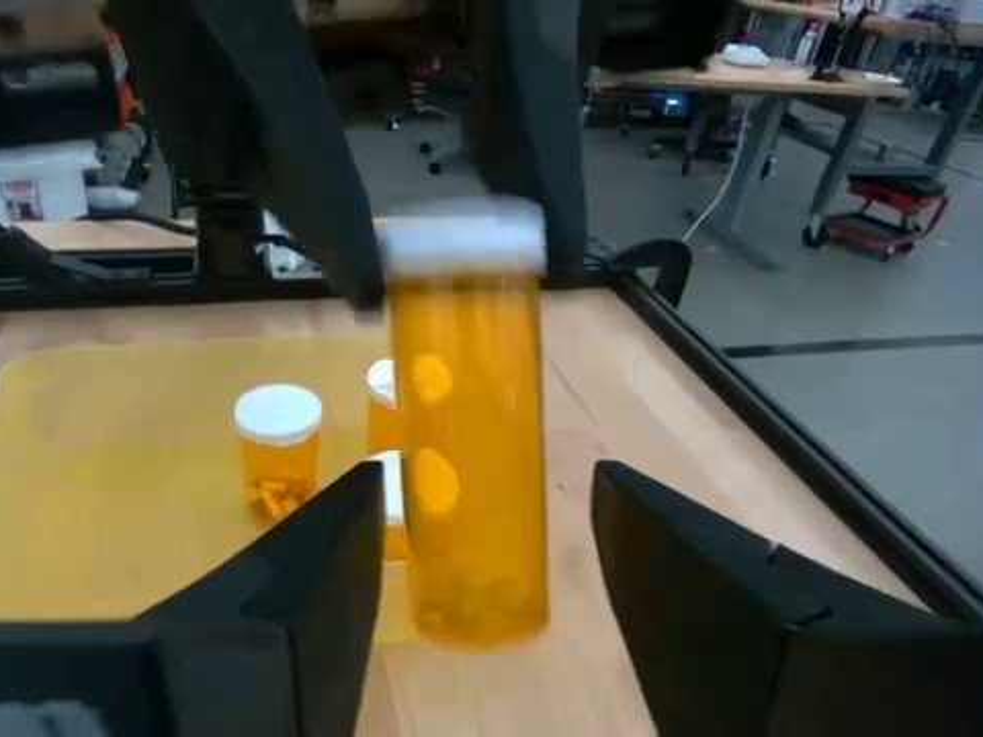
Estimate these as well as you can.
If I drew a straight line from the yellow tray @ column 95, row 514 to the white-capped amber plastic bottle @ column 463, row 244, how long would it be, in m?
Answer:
I'd say 0.342 m.
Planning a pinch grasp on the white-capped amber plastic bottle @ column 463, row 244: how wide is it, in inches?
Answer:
About 0.8 in across.
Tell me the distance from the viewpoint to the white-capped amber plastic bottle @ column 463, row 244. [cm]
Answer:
Depth: 9.1 cm.
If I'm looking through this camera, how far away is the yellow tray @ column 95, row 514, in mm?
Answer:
Depth: 361 mm.
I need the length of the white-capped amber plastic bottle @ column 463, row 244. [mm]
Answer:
Maybe 65 mm.
